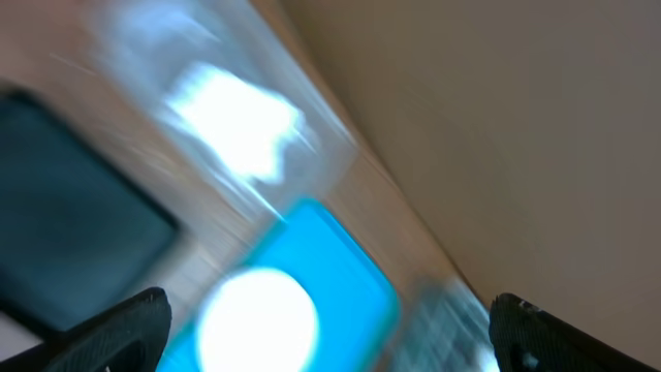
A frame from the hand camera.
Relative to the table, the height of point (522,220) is 22.6 cm.
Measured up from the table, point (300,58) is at 0.0 cm.
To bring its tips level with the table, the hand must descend 44.0 cm.
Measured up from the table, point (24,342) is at 0.0 cm.
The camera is 52.1 cm above the table.
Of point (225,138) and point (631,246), point (225,138) is lower.
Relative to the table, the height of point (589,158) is 36.1 cm.
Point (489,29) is 31.3 cm above the table.
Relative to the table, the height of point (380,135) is 4.0 cm.
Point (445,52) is 24.5 cm above the table.
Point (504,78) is 30.5 cm above the table.
